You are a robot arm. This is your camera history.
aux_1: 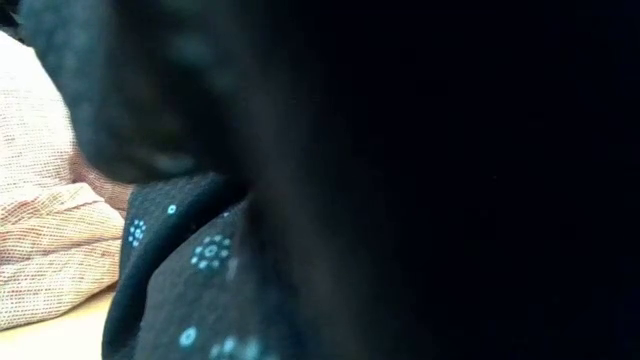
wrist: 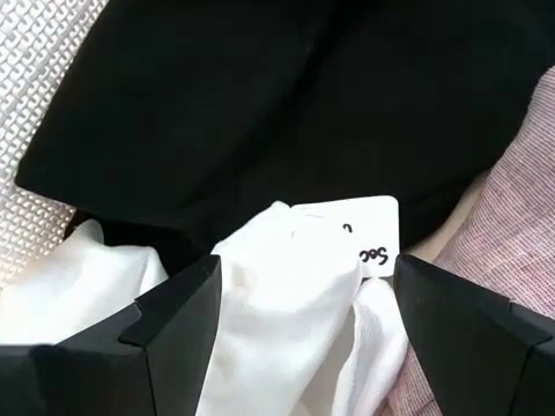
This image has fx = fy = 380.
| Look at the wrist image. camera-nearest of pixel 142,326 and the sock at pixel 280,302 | pixel 142,326 |
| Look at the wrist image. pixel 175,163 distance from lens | 14.3 centimetres |
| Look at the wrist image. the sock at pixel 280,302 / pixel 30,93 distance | 11.8 centimetres |
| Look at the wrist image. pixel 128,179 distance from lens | 14.1 centimetres |
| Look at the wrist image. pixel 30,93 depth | 13.5 centimetres |
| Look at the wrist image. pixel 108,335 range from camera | 6.1 centimetres |
